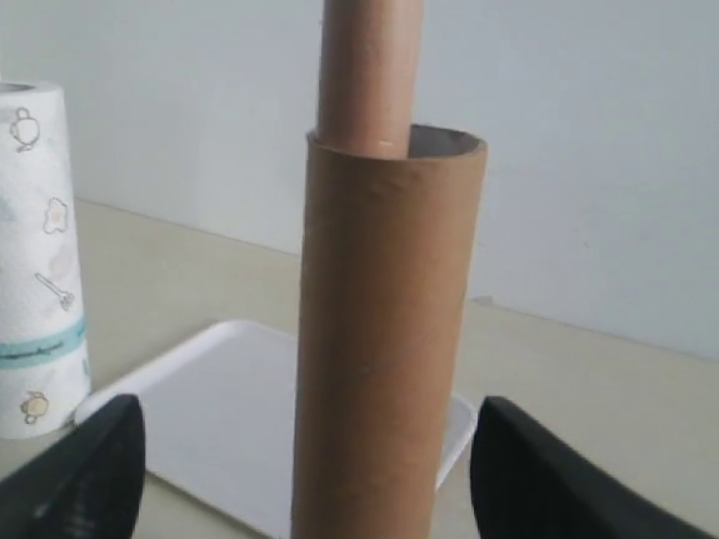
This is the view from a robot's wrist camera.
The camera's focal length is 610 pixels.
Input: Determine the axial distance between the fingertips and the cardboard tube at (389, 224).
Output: 4.9 cm
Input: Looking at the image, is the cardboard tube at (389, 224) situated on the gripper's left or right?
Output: Right
